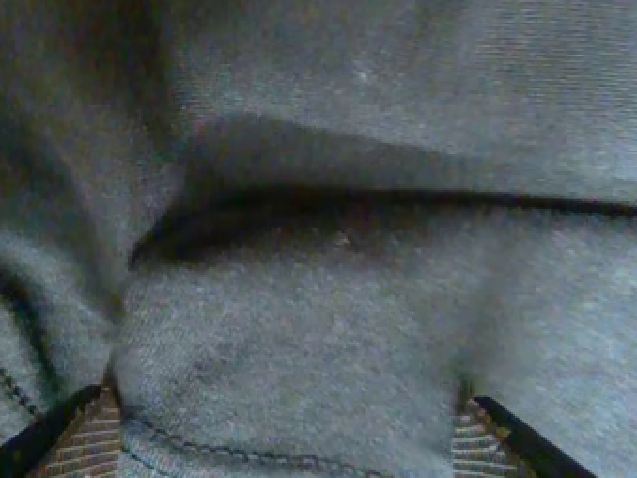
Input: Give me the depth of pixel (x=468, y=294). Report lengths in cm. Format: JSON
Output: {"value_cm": 10.7}
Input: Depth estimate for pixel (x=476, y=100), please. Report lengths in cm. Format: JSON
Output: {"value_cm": 9.3}
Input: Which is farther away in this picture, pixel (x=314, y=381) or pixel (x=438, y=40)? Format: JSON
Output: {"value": "pixel (x=314, y=381)"}
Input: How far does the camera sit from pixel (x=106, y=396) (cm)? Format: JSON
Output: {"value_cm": 9.1}
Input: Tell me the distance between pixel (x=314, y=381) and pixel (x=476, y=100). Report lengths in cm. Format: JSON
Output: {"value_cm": 5.6}
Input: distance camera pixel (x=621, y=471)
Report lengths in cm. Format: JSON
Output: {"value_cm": 12.5}
